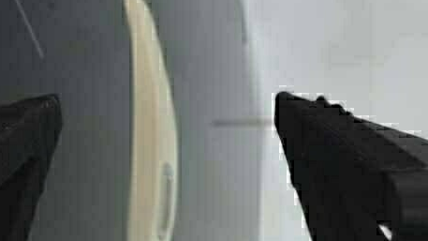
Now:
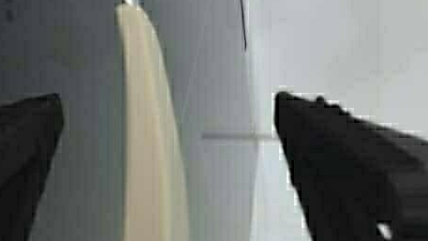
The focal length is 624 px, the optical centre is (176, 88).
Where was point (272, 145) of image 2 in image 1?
hidden
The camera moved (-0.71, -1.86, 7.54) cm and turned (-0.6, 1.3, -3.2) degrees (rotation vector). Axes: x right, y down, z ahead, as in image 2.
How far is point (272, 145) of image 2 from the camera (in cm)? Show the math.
Same point in image 1: hidden, so can't triangulate
Depth by eye ~ 87.6 cm
